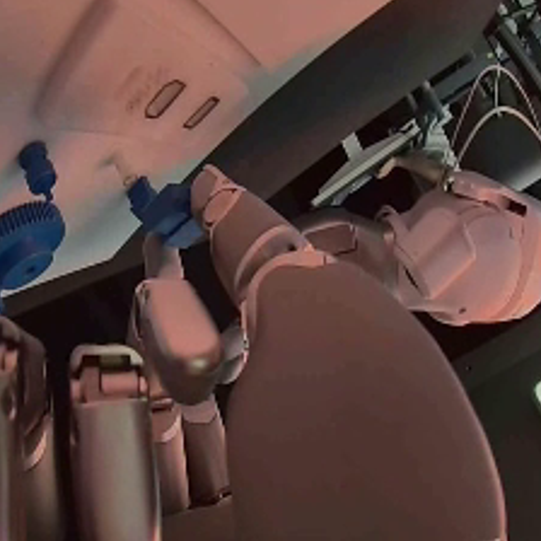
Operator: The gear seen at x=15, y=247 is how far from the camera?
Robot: 0.142 m
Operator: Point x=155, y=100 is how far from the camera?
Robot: 0.144 m
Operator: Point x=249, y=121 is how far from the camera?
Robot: 0.267 m
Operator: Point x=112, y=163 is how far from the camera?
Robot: 0.178 m
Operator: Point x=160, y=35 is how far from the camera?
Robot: 0.112 m
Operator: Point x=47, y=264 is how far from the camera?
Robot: 0.169 m
